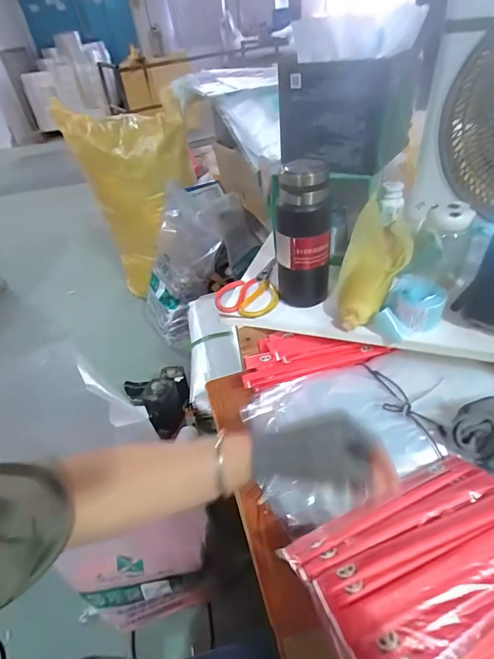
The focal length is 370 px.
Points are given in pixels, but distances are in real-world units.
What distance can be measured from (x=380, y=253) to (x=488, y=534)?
0.367 m

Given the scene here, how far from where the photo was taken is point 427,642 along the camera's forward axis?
12.26 inches

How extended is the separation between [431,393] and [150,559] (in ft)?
1.743

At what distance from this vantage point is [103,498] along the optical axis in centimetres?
32.7

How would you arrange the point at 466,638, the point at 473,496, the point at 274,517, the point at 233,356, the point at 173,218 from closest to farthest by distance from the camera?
1. the point at 466,638
2. the point at 473,496
3. the point at 274,517
4. the point at 233,356
5. the point at 173,218

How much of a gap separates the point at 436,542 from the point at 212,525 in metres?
0.638

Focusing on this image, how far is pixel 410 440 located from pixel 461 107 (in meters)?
0.539

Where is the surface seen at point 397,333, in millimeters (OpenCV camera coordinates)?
(217, 6, 531)

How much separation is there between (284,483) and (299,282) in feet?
1.018

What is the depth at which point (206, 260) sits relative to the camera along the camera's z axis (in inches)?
53.00

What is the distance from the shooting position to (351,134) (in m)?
0.583

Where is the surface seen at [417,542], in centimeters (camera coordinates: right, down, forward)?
(16.9, 21.0, 36.5)

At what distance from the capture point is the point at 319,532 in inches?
15.91

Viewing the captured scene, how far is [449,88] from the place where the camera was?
0.587m

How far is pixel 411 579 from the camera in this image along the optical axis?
1.118 ft

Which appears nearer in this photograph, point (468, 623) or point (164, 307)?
point (468, 623)

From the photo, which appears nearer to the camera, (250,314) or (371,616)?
(371,616)

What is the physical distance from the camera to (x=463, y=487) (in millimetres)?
404

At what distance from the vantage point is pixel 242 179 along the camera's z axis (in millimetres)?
1415

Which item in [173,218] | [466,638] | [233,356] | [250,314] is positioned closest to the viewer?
[466,638]

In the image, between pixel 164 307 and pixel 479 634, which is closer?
pixel 479 634

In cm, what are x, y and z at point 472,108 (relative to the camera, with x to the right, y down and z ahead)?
(36.3, -35.5, 59.5)

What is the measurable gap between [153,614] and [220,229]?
3.936 feet
